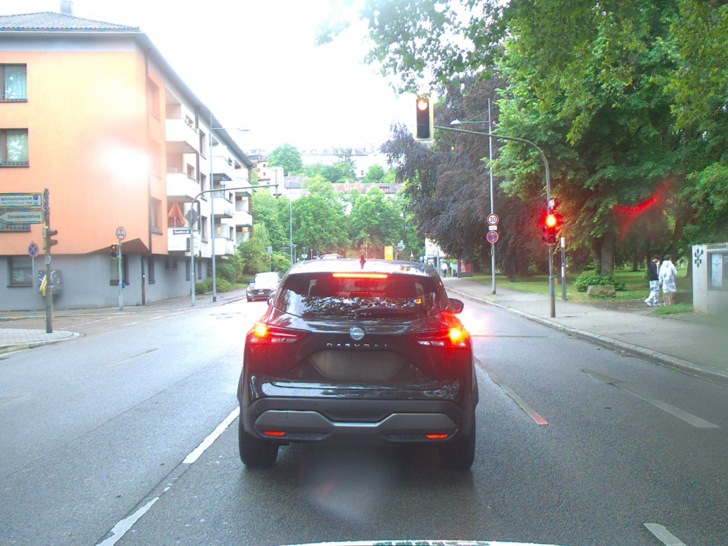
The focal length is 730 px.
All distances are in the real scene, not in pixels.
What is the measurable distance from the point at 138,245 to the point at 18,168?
604cm

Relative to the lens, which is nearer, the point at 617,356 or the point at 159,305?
the point at 617,356

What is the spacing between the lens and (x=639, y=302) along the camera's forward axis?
27.0 meters

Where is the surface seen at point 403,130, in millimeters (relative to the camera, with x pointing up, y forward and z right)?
(11588, 62721, 3423)

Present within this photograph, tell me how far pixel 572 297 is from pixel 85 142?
22543 millimetres

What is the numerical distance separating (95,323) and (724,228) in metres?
26.1

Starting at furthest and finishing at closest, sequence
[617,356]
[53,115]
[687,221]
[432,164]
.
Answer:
[432,164] > [53,115] > [687,221] > [617,356]

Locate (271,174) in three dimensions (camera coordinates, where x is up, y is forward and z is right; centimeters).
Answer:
(453, 3566, -443)

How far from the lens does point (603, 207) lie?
1265 inches

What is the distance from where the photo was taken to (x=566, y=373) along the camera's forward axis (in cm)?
1115

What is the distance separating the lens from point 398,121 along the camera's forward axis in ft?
204

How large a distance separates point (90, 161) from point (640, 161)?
24825mm

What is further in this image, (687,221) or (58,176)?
(58,176)

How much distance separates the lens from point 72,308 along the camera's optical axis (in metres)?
34.0

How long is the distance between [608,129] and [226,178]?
104 feet

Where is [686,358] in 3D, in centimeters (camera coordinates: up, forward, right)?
(-137, 1213, 541)

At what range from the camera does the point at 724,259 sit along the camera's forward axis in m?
19.0

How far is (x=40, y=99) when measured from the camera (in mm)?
33566

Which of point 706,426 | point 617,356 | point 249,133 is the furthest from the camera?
point 249,133

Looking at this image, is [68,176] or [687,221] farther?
[68,176]

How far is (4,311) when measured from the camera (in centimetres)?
3390

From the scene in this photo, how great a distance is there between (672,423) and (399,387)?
387 centimetres

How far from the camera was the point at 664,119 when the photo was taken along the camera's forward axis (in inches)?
1255
